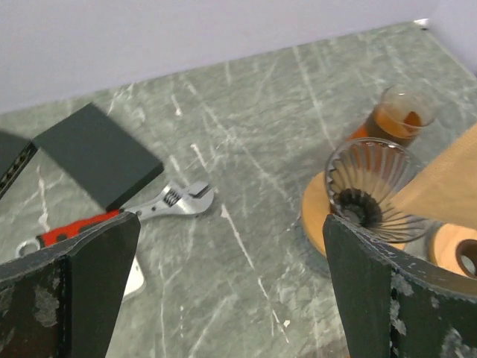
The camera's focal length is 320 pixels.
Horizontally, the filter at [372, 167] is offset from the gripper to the right.
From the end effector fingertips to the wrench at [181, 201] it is 30.0 centimeters.
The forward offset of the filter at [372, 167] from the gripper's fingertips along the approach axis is 15.3 centimeters.
